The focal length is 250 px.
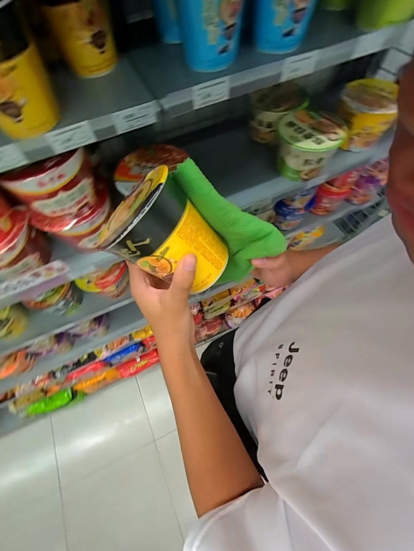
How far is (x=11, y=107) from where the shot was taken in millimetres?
260

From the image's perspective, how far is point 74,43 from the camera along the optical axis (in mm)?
322

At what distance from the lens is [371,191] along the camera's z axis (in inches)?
31.81

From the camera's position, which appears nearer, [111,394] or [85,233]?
[85,233]

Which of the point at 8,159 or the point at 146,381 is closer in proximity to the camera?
the point at 8,159

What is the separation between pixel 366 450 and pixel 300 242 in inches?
36.63

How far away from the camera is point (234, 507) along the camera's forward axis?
0.24 m

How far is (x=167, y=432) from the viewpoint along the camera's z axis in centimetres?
139.9

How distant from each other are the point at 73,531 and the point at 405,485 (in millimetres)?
1681

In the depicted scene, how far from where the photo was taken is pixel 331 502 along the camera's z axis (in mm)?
134

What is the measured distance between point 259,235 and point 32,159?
0.30 m

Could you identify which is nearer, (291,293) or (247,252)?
(247,252)

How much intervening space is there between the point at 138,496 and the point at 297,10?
1698 millimetres

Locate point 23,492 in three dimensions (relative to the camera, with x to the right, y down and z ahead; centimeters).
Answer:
(-108.1, 126.8, 147.8)

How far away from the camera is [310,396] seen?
182 millimetres

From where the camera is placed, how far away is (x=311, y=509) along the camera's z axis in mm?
137

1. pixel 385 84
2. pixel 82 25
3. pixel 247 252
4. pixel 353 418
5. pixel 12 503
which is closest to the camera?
pixel 353 418

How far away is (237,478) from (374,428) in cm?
22.7

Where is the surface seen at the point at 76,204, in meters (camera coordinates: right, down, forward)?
(-0.217, -0.119, 0.396)

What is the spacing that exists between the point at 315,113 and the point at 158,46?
1.157 feet

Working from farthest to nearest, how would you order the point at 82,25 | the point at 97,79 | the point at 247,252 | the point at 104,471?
the point at 104,471
the point at 97,79
the point at 82,25
the point at 247,252

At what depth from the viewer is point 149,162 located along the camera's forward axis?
1.586ft

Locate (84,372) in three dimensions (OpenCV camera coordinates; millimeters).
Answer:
(-537, 422, 1088)
